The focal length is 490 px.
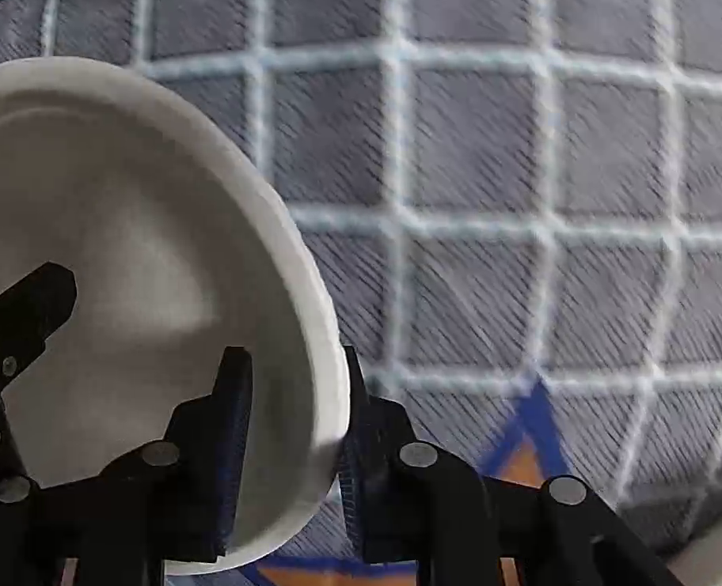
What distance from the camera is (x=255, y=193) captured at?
8.4 cm

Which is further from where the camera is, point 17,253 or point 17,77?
point 17,253

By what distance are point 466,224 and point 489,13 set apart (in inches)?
1.93

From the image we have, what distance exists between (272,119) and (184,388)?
75 mm

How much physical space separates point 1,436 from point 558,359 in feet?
0.392

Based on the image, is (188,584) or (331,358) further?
(188,584)

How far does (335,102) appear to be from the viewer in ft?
0.342

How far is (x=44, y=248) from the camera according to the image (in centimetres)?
11.6

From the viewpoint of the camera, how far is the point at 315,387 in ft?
0.304

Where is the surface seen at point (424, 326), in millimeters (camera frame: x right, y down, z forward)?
(15, 8, 115)

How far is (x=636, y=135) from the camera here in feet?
0.324

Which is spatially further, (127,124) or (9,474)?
(127,124)

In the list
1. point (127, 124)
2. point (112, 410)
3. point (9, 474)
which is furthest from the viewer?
point (112, 410)

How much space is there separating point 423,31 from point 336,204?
45 mm

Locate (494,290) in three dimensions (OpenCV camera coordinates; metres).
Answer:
(0.031, 0.000, 0.111)

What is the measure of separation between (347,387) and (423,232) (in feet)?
0.129

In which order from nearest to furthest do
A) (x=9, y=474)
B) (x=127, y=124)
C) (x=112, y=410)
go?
(x=9, y=474) < (x=127, y=124) < (x=112, y=410)

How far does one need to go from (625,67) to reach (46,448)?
0.196 m

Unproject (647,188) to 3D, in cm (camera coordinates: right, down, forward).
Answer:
(7.1, -2.2, 10.2)

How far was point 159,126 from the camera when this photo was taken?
0.081 meters

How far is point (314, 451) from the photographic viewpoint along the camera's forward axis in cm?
9.5

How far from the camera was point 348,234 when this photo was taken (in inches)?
4.38

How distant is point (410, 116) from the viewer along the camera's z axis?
103mm
